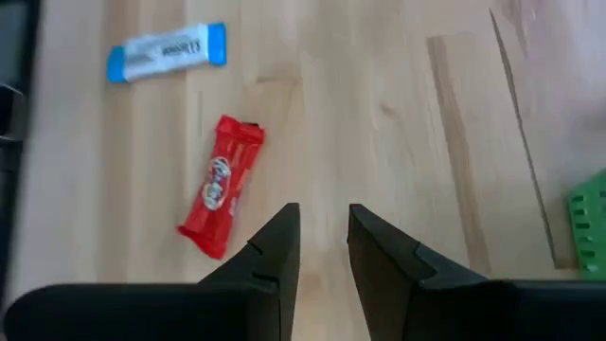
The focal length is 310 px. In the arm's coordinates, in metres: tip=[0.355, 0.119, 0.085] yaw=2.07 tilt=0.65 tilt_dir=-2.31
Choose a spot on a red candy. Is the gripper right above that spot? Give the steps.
Red candy: pixel (221, 185)
Where the gripper would land: (353, 232)
Gap right in the image ≈ -0.082 m
Gap up in the image ≈ 0.030 m
Image right, in the arm's axes = (cos(yaw), sin(yaw)) = (cos(2.07), sin(2.07)) = (-0.479, 0.878)
Image up, in the arm's axes = (-sin(yaw), cos(yaw)) = (-0.878, -0.479)
Move = gap right × image right + gap up × image up = -0.082 × (-0.479, 0.878) + 0.030 × (-0.878, -0.479) = (0.013, -0.086) m
Target = tip + move = (0.355, 0.119) + (0.013, -0.086) = (0.368, 0.033) m
Distance to move = √(0.013² + (-0.086)²) = 0.087 m
Lined up (within 0.02 m)? 0.087 ≥ 0.02, so no
